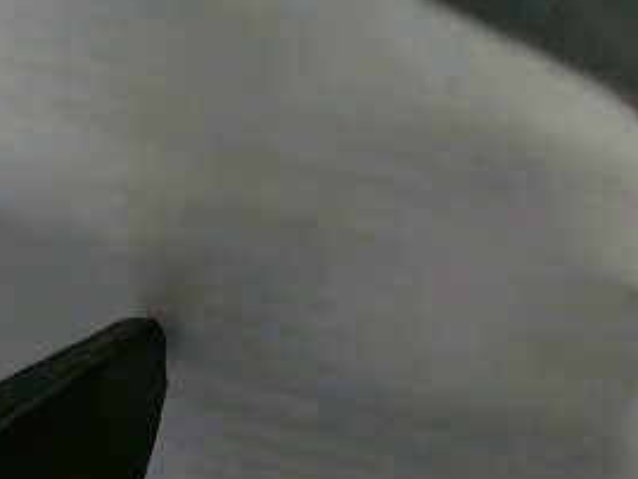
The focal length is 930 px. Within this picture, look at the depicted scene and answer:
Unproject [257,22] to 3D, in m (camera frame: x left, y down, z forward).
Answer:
(0.008, -0.031, 0.136)

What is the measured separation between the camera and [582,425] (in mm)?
162

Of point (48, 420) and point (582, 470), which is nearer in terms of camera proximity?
point (48, 420)

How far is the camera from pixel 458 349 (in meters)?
0.156

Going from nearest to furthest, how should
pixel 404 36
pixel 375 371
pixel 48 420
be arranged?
pixel 48 420, pixel 404 36, pixel 375 371

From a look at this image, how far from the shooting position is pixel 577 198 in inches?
5.72

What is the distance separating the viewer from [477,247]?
5.86 inches

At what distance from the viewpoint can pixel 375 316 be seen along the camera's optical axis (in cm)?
15.4

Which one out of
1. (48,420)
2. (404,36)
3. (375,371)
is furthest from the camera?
(375,371)

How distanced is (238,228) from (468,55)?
0.146 ft

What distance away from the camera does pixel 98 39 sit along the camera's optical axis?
5.42 inches

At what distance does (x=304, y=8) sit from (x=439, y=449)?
80mm

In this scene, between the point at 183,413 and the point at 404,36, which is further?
the point at 183,413

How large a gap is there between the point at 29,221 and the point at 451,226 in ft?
0.212

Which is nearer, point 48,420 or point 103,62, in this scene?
point 48,420

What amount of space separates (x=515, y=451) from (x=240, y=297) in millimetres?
57

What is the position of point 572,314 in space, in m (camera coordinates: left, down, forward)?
(-0.043, 0.013, 0.153)

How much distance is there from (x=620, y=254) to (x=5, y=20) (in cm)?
9.9

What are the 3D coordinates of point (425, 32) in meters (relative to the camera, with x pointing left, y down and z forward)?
(-0.016, -0.030, 0.136)

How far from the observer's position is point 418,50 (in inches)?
5.38

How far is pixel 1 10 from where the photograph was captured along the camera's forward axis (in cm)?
13.6

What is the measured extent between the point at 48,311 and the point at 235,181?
3.7 cm

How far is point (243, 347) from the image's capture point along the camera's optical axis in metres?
0.156
